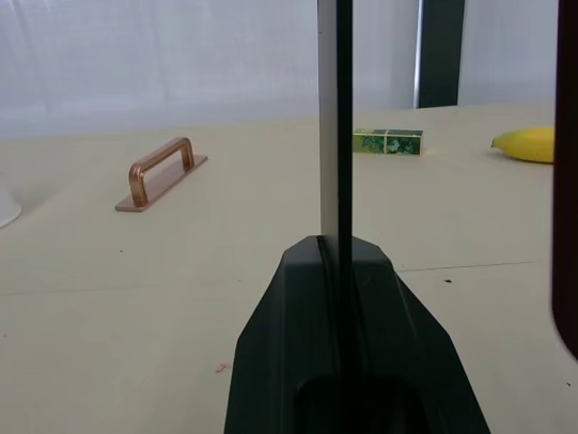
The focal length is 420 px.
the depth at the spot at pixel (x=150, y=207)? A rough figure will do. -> approximately 36 cm
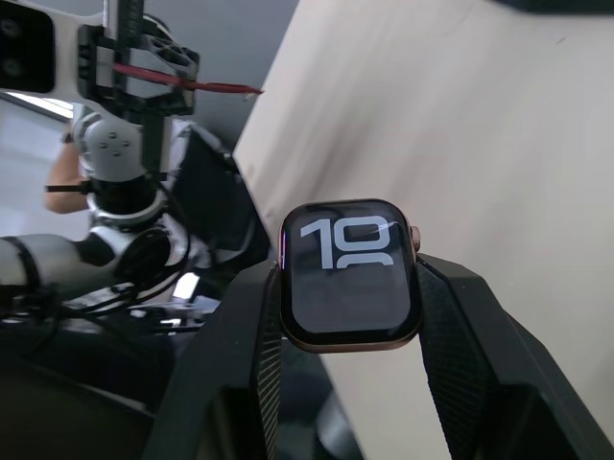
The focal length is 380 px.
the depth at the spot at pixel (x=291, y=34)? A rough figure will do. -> approximately 63 cm
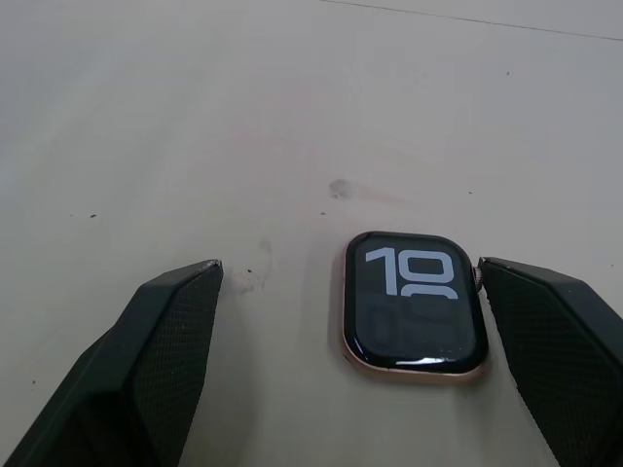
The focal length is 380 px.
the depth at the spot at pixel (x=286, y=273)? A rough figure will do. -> approximately 11 cm
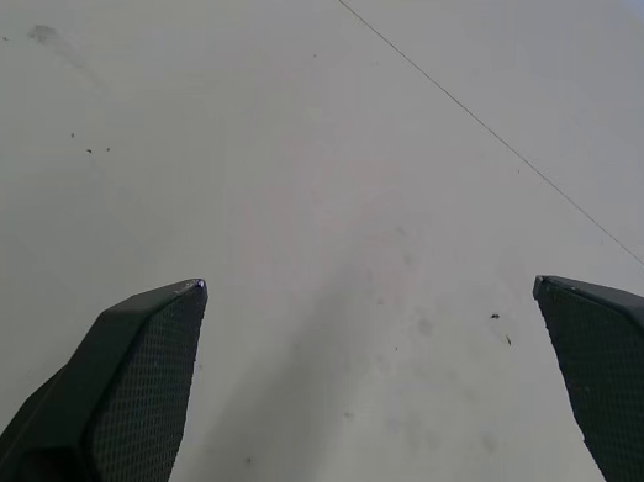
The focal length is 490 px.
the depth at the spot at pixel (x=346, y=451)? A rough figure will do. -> approximately 16 cm
